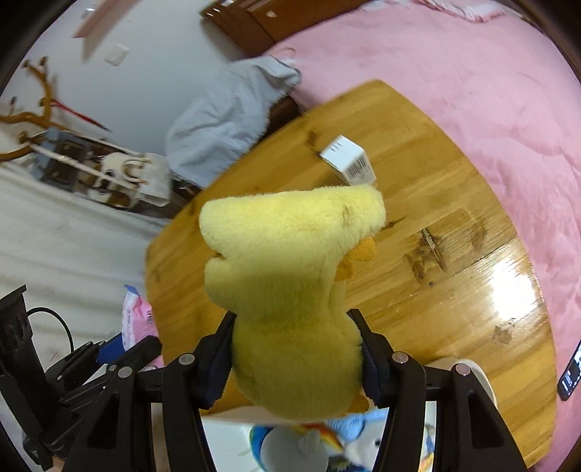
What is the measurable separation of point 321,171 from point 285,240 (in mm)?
275

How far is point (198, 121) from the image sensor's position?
2.057ft

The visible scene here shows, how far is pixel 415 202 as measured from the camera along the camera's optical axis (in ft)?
0.779

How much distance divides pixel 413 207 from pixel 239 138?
59.9 centimetres

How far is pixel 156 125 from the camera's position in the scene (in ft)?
2.451

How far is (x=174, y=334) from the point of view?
40.5 cm

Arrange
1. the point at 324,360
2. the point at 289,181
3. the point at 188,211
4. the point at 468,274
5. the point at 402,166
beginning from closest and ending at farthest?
the point at 324,360 → the point at 468,274 → the point at 402,166 → the point at 289,181 → the point at 188,211

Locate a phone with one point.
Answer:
(572, 370)

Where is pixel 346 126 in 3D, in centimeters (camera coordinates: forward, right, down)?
(31.8, 8.7, -20.9)

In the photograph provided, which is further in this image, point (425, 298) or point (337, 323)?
point (425, 298)

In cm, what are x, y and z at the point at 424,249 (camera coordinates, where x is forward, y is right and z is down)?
(22.1, 14.6, -0.5)

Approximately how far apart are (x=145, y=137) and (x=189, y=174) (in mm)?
419

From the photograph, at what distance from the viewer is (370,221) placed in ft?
0.263

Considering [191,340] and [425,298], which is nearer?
[425,298]

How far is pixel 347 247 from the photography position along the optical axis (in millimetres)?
80

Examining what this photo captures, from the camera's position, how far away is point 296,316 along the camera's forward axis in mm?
82

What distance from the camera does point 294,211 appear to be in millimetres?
77

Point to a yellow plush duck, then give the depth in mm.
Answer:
[291, 276], 78 mm

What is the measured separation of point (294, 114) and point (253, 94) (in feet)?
0.520
